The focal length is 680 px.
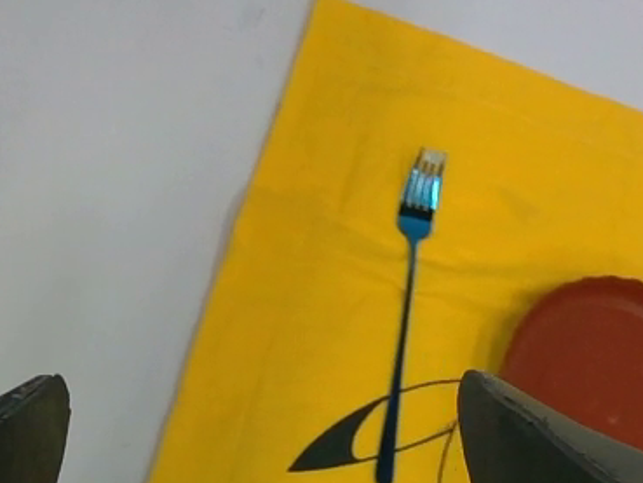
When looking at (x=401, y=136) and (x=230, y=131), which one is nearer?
(x=230, y=131)

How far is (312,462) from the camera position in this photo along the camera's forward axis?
37.4cm

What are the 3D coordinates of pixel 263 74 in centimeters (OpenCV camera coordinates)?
(-3.9, -11.0, 46.2)

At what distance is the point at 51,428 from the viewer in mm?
132

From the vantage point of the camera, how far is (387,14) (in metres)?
0.508

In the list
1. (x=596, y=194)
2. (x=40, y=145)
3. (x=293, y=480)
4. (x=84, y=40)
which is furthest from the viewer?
(x=596, y=194)

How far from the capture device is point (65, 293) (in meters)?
0.374

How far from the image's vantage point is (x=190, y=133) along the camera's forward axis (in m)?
0.432

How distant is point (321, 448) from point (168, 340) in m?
0.106

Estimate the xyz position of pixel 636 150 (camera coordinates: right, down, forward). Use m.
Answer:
(0.226, -0.064, 0.518)

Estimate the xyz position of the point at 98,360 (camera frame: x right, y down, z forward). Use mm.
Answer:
(-124, 66, 365)

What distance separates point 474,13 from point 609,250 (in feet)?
0.651

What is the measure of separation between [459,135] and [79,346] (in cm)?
28.7

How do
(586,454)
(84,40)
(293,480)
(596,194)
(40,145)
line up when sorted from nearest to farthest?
(586,454) < (293,480) < (40,145) < (84,40) < (596,194)

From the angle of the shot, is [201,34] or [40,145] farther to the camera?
[201,34]

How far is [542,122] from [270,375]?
27.2cm

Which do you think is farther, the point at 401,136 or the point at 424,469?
the point at 401,136

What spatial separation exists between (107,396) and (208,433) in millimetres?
59

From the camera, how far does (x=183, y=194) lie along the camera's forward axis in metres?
0.415

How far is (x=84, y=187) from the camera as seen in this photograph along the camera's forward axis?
1.314 feet

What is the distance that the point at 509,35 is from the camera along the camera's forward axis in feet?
1.738

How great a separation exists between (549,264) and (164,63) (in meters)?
0.284

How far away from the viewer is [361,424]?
390 mm
